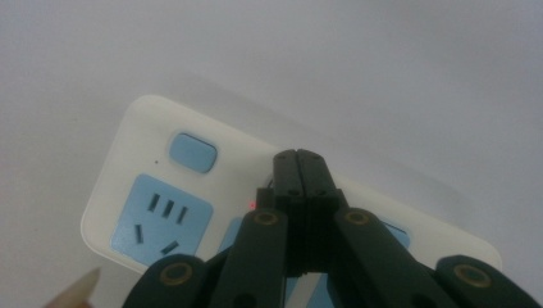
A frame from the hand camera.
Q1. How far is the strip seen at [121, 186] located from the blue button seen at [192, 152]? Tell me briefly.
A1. Somewhere around 3.3 centimeters.

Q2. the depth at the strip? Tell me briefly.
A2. About 11.3 centimeters from the camera.

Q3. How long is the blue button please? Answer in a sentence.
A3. I'd say 1.9 centimeters.

